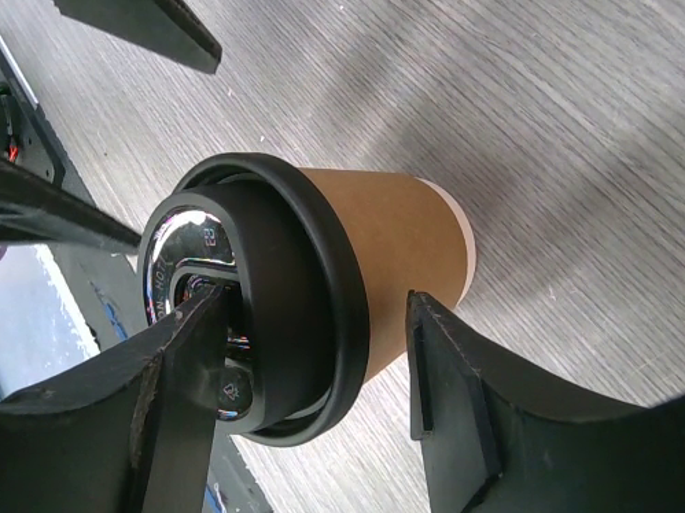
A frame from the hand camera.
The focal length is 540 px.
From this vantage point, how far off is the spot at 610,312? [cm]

18.1 centimetres

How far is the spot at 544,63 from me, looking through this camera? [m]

0.178 metres

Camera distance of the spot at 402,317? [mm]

154 millimetres

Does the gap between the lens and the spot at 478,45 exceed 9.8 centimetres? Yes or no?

yes

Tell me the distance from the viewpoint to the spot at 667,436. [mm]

41 millimetres

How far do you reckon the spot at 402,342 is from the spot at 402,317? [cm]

1.0 centimetres

